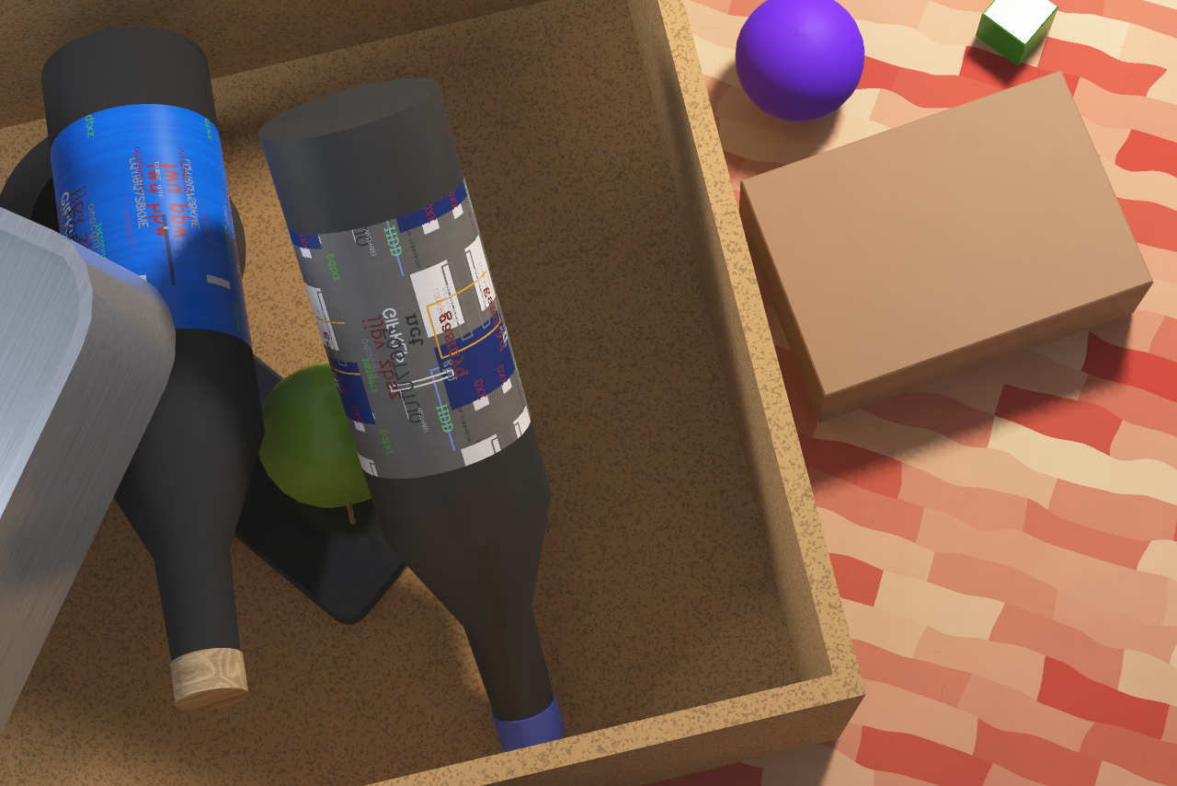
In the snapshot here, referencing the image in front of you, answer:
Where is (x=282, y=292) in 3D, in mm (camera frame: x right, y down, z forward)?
(-149, -49, 1075)

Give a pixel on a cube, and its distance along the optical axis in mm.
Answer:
[1016, 26], 1066 mm

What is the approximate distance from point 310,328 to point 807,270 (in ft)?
0.800

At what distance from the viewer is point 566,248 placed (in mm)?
1073

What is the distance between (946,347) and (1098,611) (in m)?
0.143

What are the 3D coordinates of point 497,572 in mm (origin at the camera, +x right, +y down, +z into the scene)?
(-39, 77, 941)

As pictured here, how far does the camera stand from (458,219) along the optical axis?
0.895 metres

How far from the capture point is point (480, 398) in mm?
911

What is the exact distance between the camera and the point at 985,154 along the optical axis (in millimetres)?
1025

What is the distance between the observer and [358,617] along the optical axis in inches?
40.35

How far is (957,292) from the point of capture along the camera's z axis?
1.009m

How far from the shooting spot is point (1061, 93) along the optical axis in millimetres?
1031

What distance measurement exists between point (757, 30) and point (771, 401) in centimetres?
24.1

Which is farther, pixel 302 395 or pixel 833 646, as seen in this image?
pixel 302 395

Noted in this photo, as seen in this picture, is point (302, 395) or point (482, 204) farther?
point (482, 204)

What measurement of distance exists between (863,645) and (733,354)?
159 mm

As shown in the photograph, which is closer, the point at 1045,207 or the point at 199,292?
the point at 199,292

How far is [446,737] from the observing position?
1016 millimetres

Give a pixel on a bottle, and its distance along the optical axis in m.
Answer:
[184,246], 0.945 m
